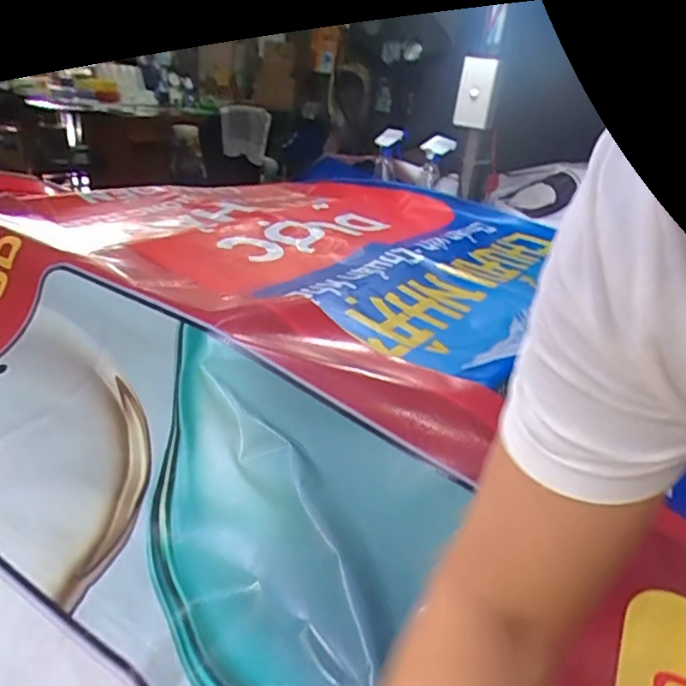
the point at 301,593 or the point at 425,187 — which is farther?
the point at 425,187

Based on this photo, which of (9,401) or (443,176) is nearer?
(9,401)

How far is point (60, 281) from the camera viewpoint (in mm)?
665

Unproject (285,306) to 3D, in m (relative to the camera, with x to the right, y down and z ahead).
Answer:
(-0.064, -0.040, 0.624)

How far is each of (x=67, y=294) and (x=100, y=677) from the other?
0.427 metres

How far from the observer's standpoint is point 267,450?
519mm

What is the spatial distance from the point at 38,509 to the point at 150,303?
0.225 meters

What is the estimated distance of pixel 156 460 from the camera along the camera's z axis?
54.0cm

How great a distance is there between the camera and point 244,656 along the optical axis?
1.284ft

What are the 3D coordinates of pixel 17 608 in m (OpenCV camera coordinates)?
(-0.234, 0.191, 0.405)

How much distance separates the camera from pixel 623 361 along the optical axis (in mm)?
209

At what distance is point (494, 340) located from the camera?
68.8 cm

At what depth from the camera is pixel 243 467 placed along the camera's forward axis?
0.520 meters

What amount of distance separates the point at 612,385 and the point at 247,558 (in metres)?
0.347

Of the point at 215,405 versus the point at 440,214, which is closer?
the point at 215,405

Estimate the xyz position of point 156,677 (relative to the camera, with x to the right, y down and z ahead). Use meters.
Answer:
(-0.122, 0.218, 0.368)

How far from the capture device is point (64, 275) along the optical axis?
0.667m

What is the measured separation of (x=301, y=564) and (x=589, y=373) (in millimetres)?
315

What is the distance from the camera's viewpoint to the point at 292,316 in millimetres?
620

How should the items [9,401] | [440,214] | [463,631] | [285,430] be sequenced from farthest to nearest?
[440,214]
[9,401]
[285,430]
[463,631]

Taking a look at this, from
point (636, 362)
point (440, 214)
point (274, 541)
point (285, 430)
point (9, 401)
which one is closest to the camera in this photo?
point (636, 362)

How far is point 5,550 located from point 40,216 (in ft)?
1.826

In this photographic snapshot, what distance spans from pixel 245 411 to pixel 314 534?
133 millimetres
